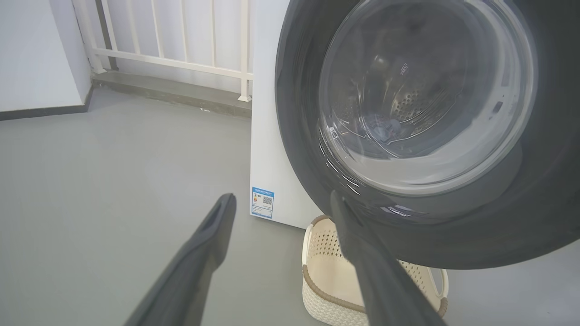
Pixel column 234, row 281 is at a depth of 21.4 in.
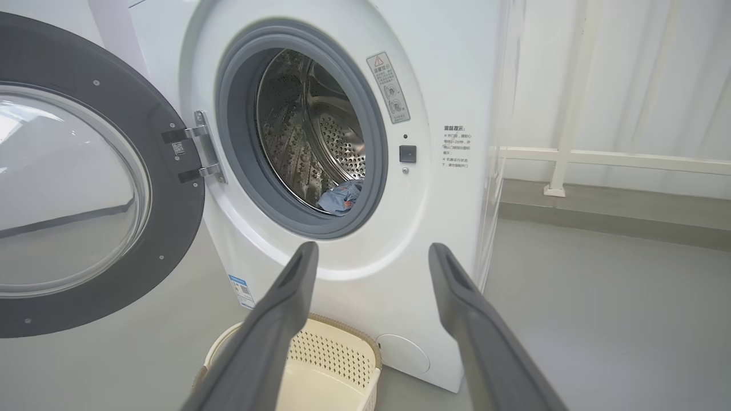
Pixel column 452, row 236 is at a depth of 14.4 in.
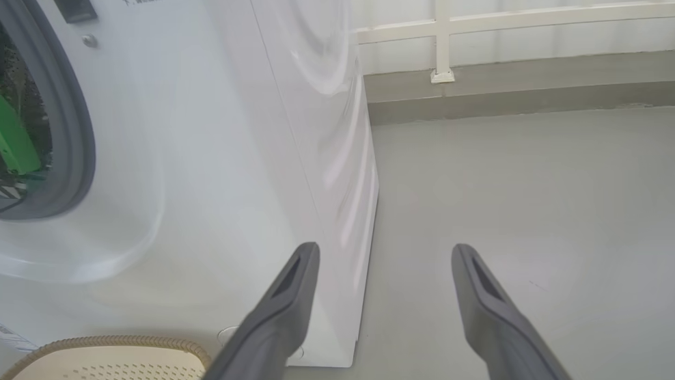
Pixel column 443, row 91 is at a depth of 40.9 in.
